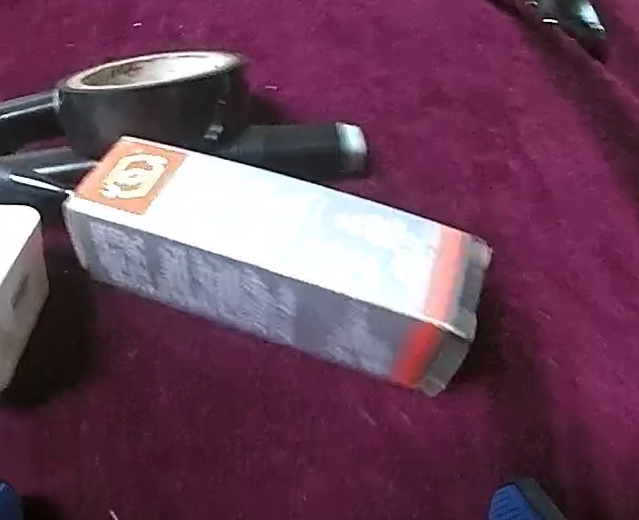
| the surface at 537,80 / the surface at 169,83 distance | 159 millimeters |
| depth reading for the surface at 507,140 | 191 millimeters |
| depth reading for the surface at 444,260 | 119 millimeters |
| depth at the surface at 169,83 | 139 millimeters |
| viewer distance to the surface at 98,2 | 241 millimeters |
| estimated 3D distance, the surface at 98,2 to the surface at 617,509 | 291 millimeters |
